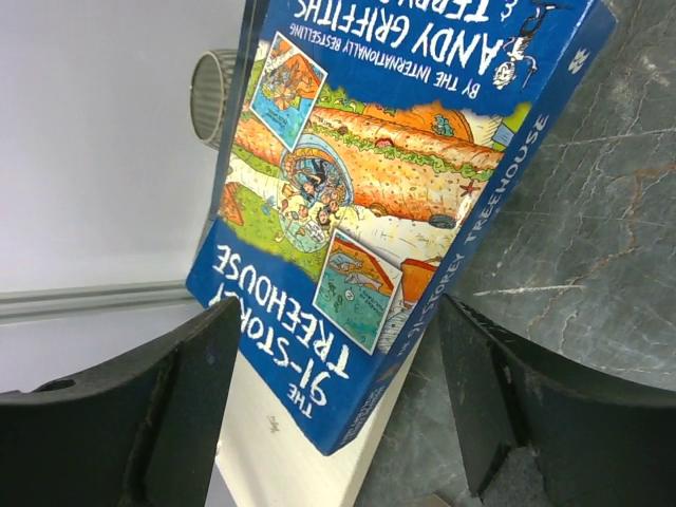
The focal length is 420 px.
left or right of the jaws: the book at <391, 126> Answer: I'm going with right.
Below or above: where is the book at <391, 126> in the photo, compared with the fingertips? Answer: The book at <391, 126> appears above the fingertips in the photo.
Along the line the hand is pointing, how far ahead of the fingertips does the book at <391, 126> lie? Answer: Roughly 5.4 cm.
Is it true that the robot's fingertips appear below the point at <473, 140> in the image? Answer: Yes.
